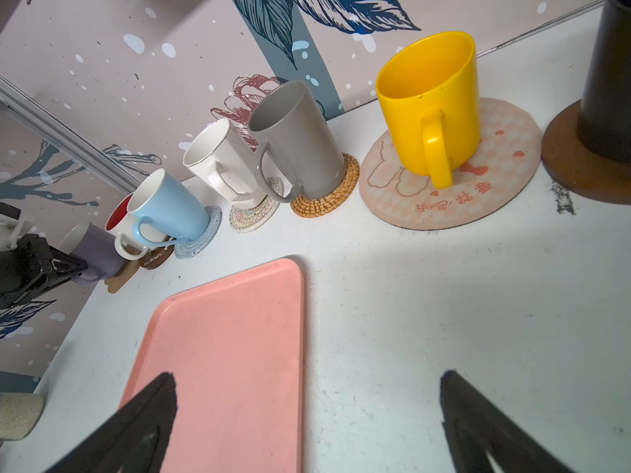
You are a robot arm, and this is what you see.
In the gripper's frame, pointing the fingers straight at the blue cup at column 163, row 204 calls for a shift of 8 in to the left and 2 in down.
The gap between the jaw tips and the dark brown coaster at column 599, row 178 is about 10 in.
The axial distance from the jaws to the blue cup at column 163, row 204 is 12 in.
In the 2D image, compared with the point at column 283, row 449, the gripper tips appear higher.
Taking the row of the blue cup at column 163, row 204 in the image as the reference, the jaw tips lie below it.
